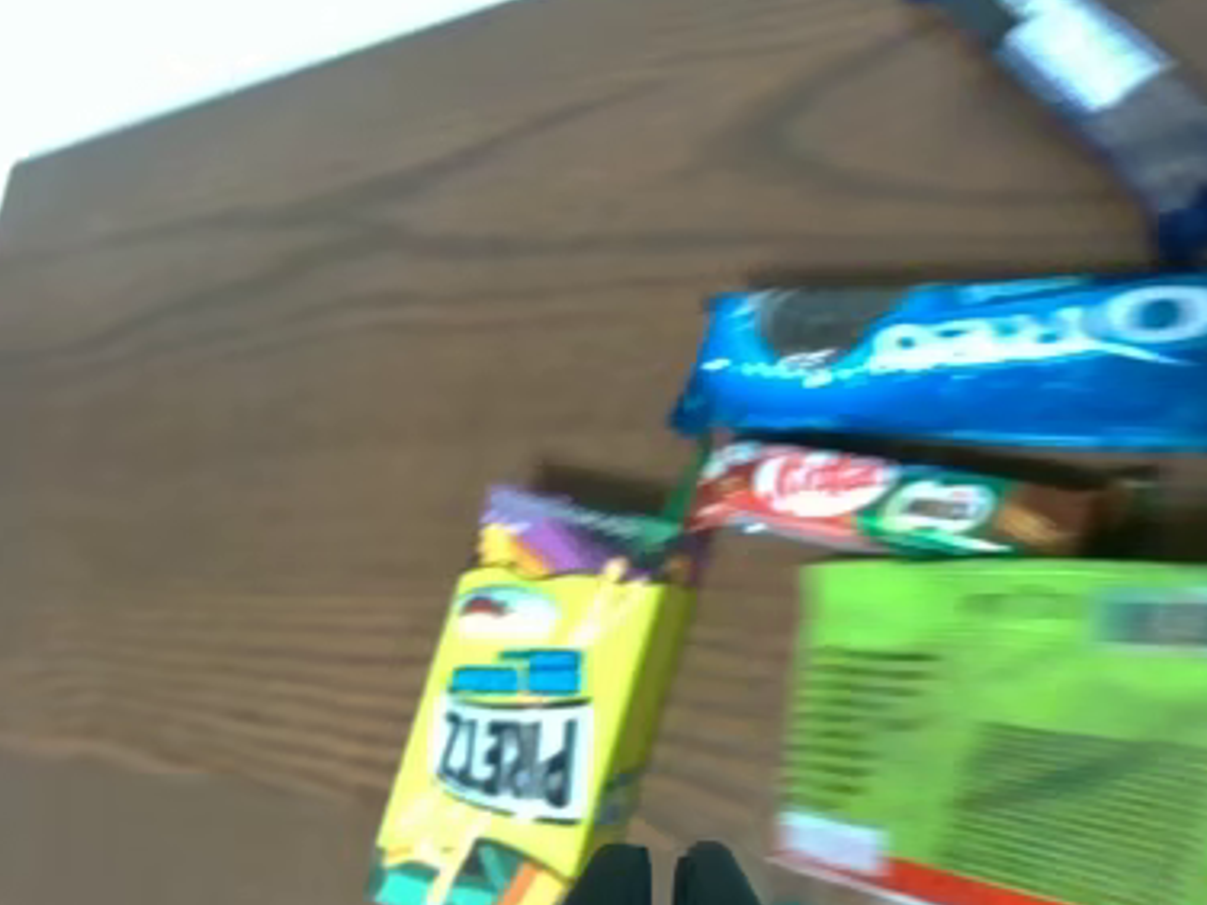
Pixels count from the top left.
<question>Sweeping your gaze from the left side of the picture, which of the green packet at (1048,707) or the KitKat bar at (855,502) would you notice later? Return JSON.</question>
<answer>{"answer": "the green packet"}</answer>
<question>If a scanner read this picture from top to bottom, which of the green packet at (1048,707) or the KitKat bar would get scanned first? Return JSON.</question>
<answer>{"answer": "the KitKat bar"}</answer>
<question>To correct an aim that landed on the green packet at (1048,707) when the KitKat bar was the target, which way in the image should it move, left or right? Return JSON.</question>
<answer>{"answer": "left"}</answer>
